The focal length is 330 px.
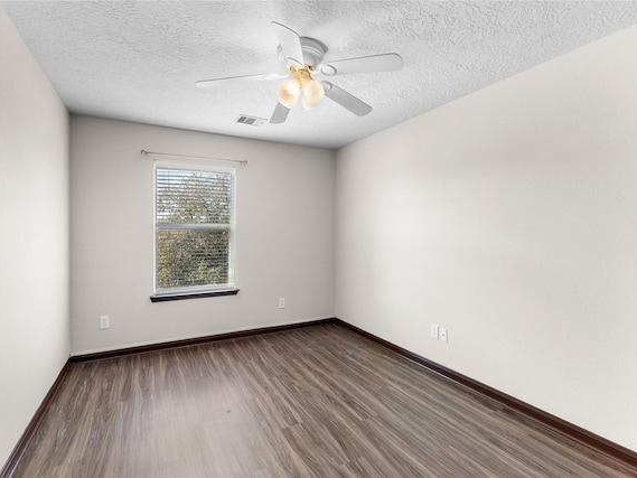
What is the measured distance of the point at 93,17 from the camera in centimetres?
174

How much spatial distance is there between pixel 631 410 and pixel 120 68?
378 centimetres

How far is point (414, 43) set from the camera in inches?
77.6

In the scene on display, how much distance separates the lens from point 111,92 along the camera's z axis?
2.64 m

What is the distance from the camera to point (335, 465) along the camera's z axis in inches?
71.6

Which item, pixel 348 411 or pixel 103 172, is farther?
pixel 103 172

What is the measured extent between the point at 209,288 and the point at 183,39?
265 centimetres

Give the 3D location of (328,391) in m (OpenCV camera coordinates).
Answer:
(0.08, 1.22, 2.66)

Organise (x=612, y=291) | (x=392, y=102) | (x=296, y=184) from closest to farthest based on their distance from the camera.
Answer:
(x=612, y=291)
(x=392, y=102)
(x=296, y=184)

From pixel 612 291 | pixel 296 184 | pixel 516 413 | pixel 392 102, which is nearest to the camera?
pixel 612 291

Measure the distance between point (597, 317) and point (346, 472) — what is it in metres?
1.70

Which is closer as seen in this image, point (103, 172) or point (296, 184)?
point (103, 172)

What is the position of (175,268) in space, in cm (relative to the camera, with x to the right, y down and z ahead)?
(-160, 32, 369)

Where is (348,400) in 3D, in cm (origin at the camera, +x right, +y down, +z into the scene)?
(23, 123, 252)

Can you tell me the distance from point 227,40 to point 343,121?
161cm

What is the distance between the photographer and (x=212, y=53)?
6.80 feet

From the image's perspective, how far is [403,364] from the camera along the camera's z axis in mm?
3203

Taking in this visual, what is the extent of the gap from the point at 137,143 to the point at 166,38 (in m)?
1.82

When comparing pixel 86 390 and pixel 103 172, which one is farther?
pixel 103 172

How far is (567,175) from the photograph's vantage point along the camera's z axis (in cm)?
209

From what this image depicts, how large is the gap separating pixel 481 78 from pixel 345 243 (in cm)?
247

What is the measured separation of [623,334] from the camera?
72.6 inches

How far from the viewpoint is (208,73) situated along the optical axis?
2.34m
